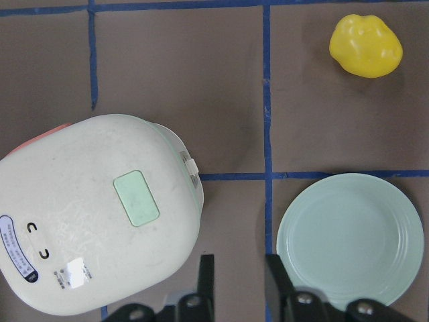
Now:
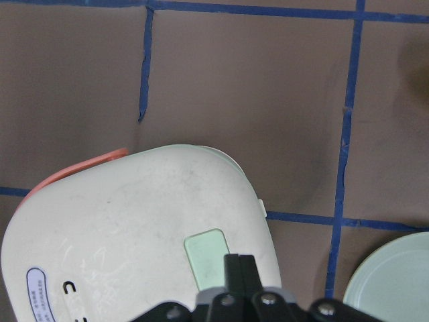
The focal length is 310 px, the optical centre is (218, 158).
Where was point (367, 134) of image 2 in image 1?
[284, 100]
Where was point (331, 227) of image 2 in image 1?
[264, 181]
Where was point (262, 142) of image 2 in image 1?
[198, 116]
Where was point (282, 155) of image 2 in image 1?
[216, 125]
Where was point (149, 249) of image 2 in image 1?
[88, 191]
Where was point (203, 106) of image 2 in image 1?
[145, 90]
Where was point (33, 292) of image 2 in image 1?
[4, 234]
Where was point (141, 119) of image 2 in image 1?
[94, 107]
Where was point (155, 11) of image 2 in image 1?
[96, 13]
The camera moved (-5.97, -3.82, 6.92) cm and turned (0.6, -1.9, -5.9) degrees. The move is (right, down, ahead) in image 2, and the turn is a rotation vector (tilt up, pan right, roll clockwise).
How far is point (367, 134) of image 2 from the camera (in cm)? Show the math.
Match in image 1: (284, 100)
Lens distortion: small
Without the rotation = (284, 100) rotated by (-0.6, 1.9, 5.9) degrees = (300, 111)
Parallax in x = 300 − 367 = -67 px
Pixels from centre = 300 − 218 = 82 px
Depth = (focal length × move right − pixels from centre × move ahead) ÷ parallax = (310 × (-5.97) − 82 × 6.92) ÷ (-67) = (-1850.7 − 567.44) ÷ (-67) = -2418.14 ÷ (-67) = 36.1 cm
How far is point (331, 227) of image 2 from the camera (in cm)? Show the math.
Match in image 1: (264, 181)
Lens distortion: small
Without the rotation = (264, 181) rotated by (-0.6, 1.9, 5.9) degrees = (272, 190)
Parallax in x = 272 − 331 = -59 px
Pixels from centre = 272 − 218 = 54 px
Depth = (focal length × move right − pixels from centre × move ahead) ÷ parallax = (310 × (-5.97) − 54 × 6.92) ÷ (-59) = (-1850.7 − 373.68) ÷ (-59) = -2224.38 ÷ (-59) = 37.7 cm
